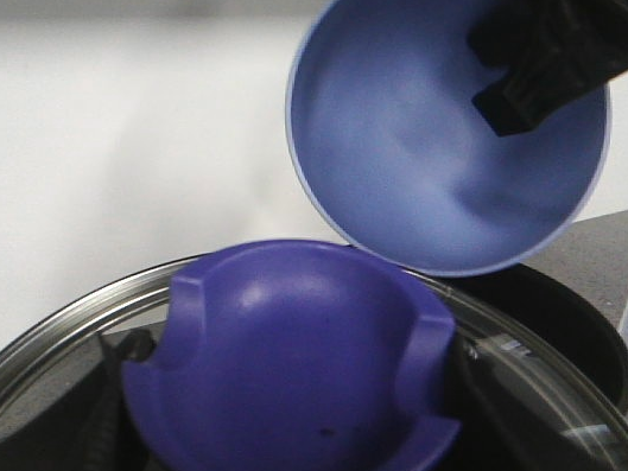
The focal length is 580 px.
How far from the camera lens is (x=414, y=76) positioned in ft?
1.000

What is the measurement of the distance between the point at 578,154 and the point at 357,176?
4.05 inches

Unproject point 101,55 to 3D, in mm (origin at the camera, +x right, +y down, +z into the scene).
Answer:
(-151, -128, 408)

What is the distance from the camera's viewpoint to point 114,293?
178mm

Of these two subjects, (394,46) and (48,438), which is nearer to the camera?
(48,438)

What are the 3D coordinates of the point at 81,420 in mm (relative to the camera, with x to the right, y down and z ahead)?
(-35, 28, 90)

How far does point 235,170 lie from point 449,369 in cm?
40.6

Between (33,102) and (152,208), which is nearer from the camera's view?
(33,102)

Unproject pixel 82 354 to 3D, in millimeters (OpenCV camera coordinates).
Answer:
(-38, 19, 96)

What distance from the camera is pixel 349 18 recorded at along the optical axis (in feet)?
0.894

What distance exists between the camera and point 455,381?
0.351ft

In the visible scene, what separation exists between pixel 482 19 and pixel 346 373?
0.229 meters

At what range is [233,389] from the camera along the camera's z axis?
0.355 feet

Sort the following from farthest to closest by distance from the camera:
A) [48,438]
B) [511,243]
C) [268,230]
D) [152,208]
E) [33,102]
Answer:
[268,230] → [152,208] → [33,102] → [511,243] → [48,438]

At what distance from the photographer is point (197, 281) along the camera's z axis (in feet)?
0.370

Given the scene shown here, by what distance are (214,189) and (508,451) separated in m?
0.426

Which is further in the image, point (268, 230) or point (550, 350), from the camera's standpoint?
point (268, 230)

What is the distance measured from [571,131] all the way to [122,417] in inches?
9.88

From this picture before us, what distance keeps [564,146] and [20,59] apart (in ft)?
1.119

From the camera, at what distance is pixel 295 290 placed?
0.123 m

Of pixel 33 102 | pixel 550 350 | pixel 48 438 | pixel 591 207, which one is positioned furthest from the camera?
pixel 591 207

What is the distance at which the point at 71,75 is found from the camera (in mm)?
404

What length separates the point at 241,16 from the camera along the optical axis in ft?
1.455
